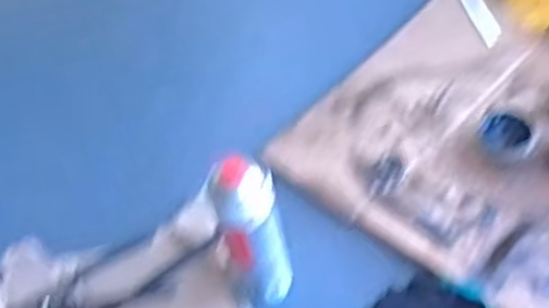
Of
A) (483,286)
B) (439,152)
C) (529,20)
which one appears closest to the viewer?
(483,286)

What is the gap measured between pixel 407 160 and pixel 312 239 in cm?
17.4

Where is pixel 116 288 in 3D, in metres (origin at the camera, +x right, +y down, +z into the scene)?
(-0.196, 0.168, 1.019)

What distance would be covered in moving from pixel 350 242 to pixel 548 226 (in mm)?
242

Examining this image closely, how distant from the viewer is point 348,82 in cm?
119.5

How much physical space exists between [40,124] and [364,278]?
1.874 ft

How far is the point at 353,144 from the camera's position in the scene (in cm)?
111.5

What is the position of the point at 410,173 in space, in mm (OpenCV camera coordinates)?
(177, 26, 1065)

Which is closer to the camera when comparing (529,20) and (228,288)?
(228,288)

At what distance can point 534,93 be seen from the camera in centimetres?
111.9

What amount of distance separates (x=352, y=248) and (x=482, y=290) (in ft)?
0.557

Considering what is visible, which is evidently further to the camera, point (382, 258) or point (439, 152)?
point (439, 152)

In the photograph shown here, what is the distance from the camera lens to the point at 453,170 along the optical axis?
3.495ft

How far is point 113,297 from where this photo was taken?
1012 millimetres

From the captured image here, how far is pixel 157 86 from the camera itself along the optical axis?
126.8 centimetres

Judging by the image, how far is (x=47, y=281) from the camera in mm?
1042

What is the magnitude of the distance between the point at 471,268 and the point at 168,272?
14.58 inches

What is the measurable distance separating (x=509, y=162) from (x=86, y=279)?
1.842ft

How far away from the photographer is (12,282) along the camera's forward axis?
1.045 metres

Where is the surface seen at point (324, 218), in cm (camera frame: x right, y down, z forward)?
(6.4, 8.2, 104.3)

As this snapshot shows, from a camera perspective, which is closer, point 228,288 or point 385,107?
point 228,288

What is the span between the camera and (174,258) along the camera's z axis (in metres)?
1.029

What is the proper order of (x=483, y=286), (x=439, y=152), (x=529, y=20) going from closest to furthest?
(x=483, y=286)
(x=439, y=152)
(x=529, y=20)
